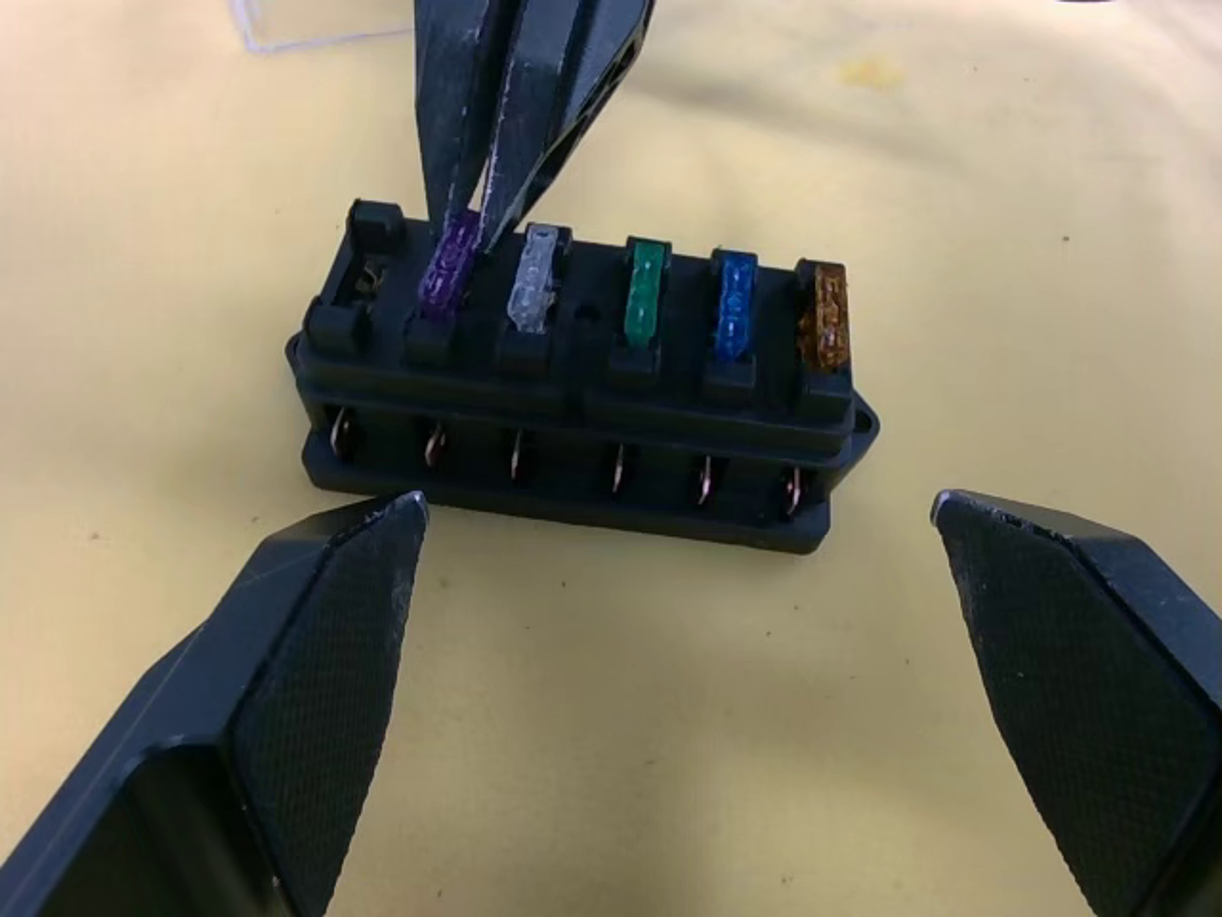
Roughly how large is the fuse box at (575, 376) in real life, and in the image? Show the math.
Actual size ≈ 10.6 cm
Opposite edges: (292, 338), (877, 417)
Size in the image = √((877 - 292)² + (417 - 338)²) = 590 px
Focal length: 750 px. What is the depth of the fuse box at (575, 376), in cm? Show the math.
Depth = focal length × actual size / size in the image = 750 × 10.6 / 590 = 13.5 cm
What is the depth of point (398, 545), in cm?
9.3
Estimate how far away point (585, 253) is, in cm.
13.5
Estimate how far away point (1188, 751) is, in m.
0.06
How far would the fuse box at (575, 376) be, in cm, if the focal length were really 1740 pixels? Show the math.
Depth = focal length × actual size / size in the image = 1740 × 10.6 / 590 = 31.3 cm
